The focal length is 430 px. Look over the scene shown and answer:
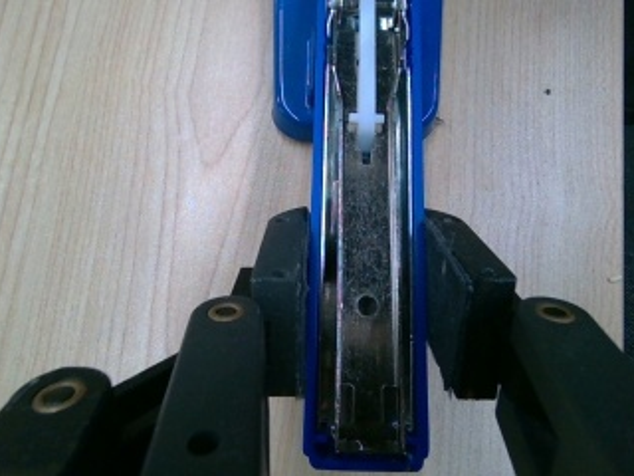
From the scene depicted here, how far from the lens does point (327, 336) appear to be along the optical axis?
0.274 feet

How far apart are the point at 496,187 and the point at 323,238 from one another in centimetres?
7.0

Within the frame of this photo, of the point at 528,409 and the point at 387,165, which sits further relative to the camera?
the point at 387,165

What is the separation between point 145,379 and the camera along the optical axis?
0.219ft

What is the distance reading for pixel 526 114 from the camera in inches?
5.30

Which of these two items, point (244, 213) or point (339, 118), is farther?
point (244, 213)

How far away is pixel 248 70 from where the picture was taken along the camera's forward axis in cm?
13.6

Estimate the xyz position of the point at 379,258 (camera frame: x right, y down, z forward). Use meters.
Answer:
(0.012, 0.004, 0.086)

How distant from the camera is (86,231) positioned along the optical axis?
5.01 inches

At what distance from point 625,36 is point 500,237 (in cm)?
18.3

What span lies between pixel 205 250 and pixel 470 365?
82 mm

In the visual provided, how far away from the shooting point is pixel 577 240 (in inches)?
5.03

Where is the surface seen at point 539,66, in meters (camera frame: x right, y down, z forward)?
(0.072, -0.055, 0.138)

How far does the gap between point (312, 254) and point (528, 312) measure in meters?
0.040

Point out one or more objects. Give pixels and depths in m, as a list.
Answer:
- stapler [369, 209]: 0.088 m

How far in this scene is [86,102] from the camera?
13.4 centimetres

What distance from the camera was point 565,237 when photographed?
128 mm

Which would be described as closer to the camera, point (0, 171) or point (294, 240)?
point (294, 240)
